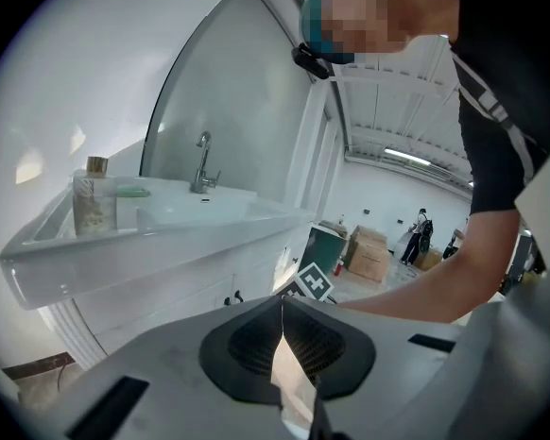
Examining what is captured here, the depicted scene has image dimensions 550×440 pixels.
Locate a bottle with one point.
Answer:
(93, 200)

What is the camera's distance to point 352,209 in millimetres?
4200

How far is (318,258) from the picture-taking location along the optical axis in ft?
3.736

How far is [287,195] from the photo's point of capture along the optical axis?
1.754 meters

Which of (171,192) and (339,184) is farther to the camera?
(339,184)

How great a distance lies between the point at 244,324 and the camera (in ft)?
0.191

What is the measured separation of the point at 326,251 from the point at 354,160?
4227mm

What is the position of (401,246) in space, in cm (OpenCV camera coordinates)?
(351.5, 71.5, 314.9)

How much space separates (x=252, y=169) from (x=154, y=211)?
2.884 feet

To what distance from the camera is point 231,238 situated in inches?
8.78

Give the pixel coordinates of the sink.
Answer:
(181,212)

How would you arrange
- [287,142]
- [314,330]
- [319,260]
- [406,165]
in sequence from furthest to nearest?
[406,165] → [287,142] → [319,260] → [314,330]

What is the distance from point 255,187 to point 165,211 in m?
0.884

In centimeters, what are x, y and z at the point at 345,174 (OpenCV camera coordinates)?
(225.9, -150.2, 423.9)

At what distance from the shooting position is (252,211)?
784 millimetres

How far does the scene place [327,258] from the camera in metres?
1.115

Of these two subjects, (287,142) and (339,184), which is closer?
(287,142)

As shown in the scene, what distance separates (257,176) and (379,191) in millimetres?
4348

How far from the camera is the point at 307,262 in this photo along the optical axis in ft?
3.919
